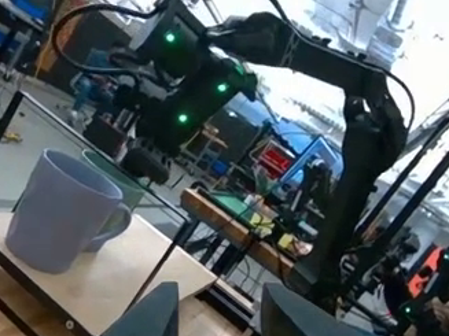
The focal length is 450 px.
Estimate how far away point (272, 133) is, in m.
3.95
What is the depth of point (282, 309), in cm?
8.8
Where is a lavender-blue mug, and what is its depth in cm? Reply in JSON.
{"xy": [70, 199], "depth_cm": 40.2}
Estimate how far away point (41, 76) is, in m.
4.23
